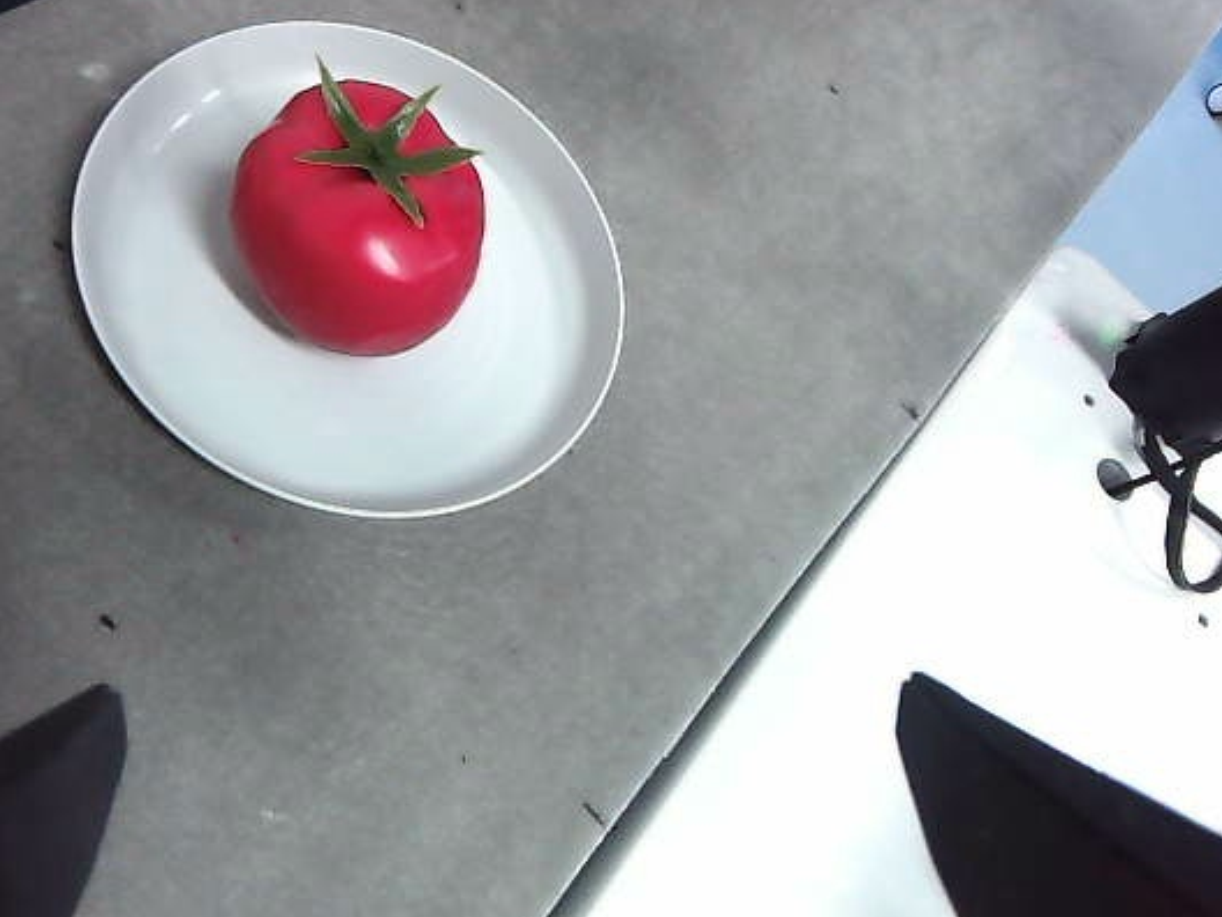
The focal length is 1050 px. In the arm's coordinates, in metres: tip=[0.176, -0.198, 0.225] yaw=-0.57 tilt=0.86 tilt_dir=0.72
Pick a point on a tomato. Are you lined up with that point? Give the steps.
Tomato: at (355, 204)
Spot straight below the gripper: (304, 864)
Error right in the picture ≈ -0.008 m (measured in the arm's xy plane; from this camera angle, the point appears right of the landing spot)
Error up in the picture ≈ 0.174 m
Picture right, in the arm's axes = (cos(yaw), sin(yaw)) = (cos(-0.57), sin(-0.57)) = (0.842, -0.540)
Picture up, in the arm's axes = (-sin(yaw), cos(yaw)) = (0.540, 0.842)
Move = error right × picture right + error up × picture up = -0.008 × (0.842, -0.540) + 0.174 × (0.540, 0.842) = (0.087, 0.151) m
New position = tip + move = (0.176, -0.198) + (0.087, 0.151) = (0.263, -0.047) m
Length of the move = √(0.087² + 0.151²) = 0.174 m
Lined up (within 0.02 m)? 0.174 ≥ 0.02, so no
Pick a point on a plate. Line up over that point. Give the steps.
Plate: at (433, 429)
Spot straight below the gripper: (304, 864)
Error right in the picture ≈ 0.031 m
Error up in the picture ≈ 0.137 m
Picture right, in the arm's axes = (cos(yaw), sin(yaw)) = (cos(-0.57), sin(-0.57)) = (0.842, -0.540)
Picture up, in the arm's axes = (-sin(yaw), cos(yaw)) = (0.540, 0.842)
Move = error right × picture right + error up × picture up = 0.031 × (0.842, -0.540) + 0.137 × (0.540, 0.842) = (0.100, 0.099) m
New position = tip + move = (0.176, -0.198) + (0.100, 0.099) = (0.276, -0.099) m
Length of the move = √(0.100² + 0.099²) = 0.141 m
Already lined up (within 0.02 m)? 0.141 ≥ 0.02, so no
